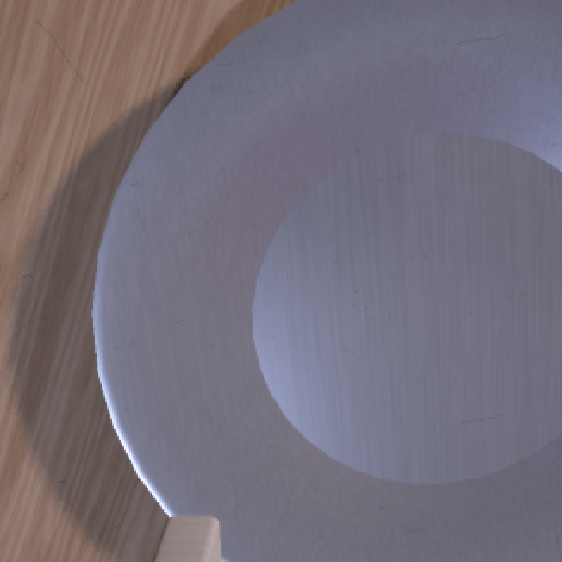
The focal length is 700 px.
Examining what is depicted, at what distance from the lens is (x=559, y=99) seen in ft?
0.622

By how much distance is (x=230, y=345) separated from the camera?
0.219 metres

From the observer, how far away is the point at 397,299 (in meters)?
0.215

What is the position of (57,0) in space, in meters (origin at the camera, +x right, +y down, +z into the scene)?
(-0.061, -0.077, 0.199)

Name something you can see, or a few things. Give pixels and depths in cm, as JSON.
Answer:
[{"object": "plate", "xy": [443, 290], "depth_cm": 21.4}]

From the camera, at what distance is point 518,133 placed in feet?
0.648

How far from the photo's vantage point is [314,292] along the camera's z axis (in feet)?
0.708

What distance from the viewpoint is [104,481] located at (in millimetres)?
243

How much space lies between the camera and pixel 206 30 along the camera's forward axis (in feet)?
0.652

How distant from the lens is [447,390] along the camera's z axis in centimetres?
22.4

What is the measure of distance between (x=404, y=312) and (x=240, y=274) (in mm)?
52

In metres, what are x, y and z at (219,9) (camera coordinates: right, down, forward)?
(-0.017, -0.075, 0.197)
